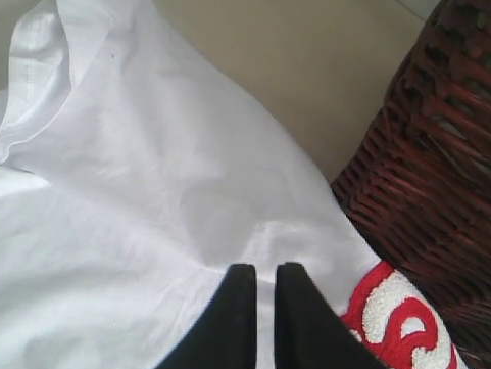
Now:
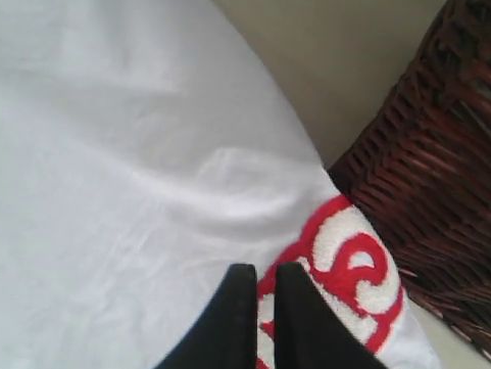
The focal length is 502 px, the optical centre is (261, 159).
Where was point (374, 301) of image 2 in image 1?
moved
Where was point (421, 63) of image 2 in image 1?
[391, 100]
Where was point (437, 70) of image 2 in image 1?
[404, 105]
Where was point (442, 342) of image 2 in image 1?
hidden
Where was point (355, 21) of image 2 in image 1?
[342, 61]
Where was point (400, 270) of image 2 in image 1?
hidden
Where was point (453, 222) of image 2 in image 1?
[429, 244]
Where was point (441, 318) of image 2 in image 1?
hidden
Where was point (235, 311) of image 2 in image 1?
on the gripper
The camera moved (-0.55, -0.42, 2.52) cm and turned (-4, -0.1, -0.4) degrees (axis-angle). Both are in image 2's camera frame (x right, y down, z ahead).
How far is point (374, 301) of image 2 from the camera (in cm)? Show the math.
Match in image 1: it moved, so can't triangulate
Depth: about 30.6 cm
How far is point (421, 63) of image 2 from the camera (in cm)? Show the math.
Match in image 1: (391, 100)
Lens distortion: small
Corrected for the turn = (391, 100) rotated by (4, 0.1, 0.4) degrees = (394, 65)
Parallax in x = 394 - 421 = -27 px
Pixels from centre = 394 - 261 = 133 px
Depth = (focal length * move right - pixels from centre * move ahead) / parallax = (502 * (-0.55) - 133 * 2.52) / (-27) = (-276.1 - 335.16) / (-27) = -611.26 / (-27) = 22.6 cm
